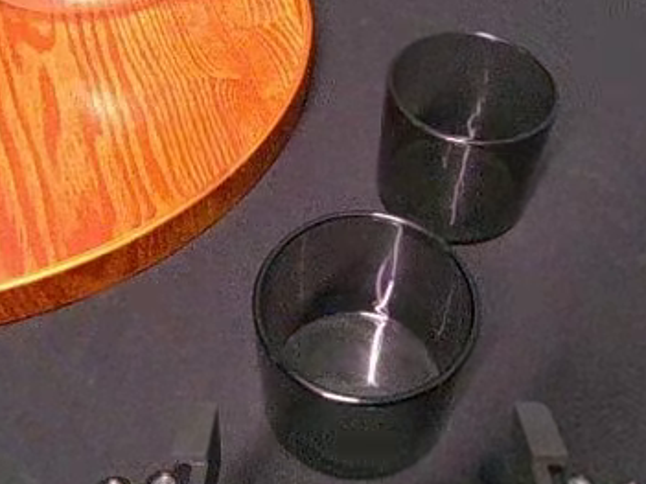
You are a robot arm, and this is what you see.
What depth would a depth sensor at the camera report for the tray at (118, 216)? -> 29.7 centimetres
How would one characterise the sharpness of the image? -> Somewhat soft and grainy
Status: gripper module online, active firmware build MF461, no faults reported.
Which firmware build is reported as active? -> Build MF461
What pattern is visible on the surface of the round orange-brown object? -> The surface displays a streaked wood-grain pattern.
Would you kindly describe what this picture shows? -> Two dark, translucent cylindrical vessels stand on a dark surface beside part of a round wooden object, with gripper fingers visible at the lower edge.
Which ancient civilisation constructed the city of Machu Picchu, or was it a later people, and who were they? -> Machu Picchu was constructed by the Inca in the fifteenth century, rather than by an ancient civilisation.
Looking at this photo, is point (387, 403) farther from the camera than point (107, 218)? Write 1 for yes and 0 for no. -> 0
